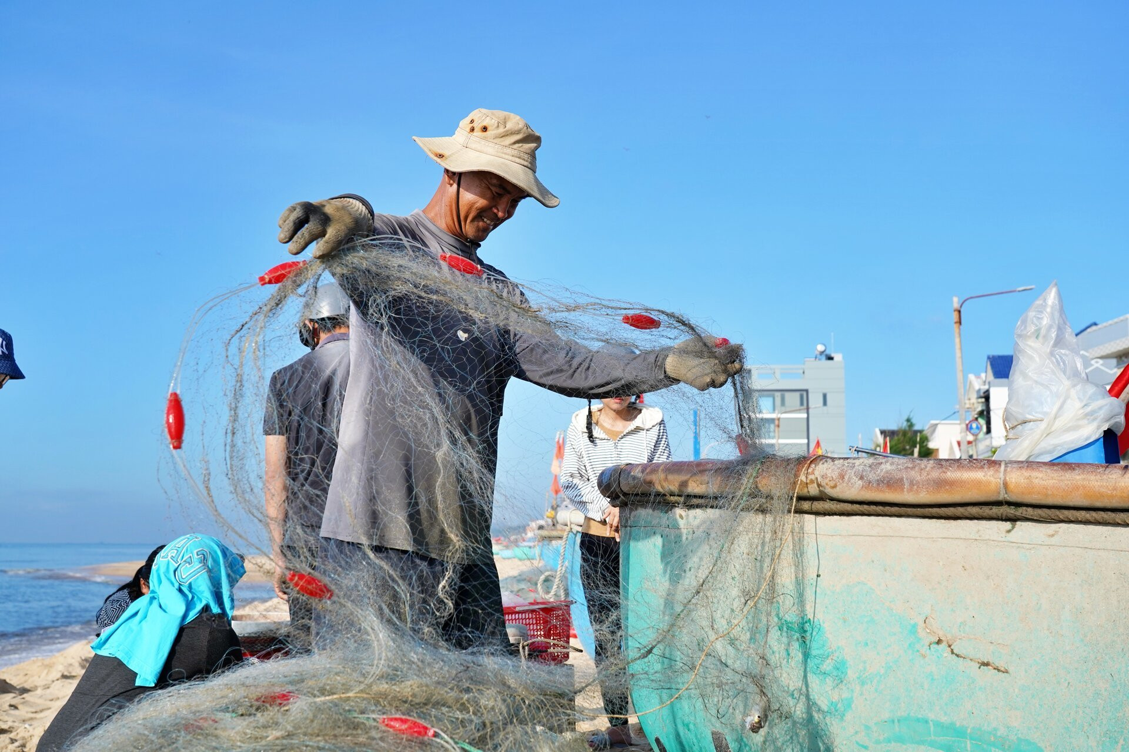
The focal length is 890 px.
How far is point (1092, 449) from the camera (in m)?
4.184
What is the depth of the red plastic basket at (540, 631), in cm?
410.5
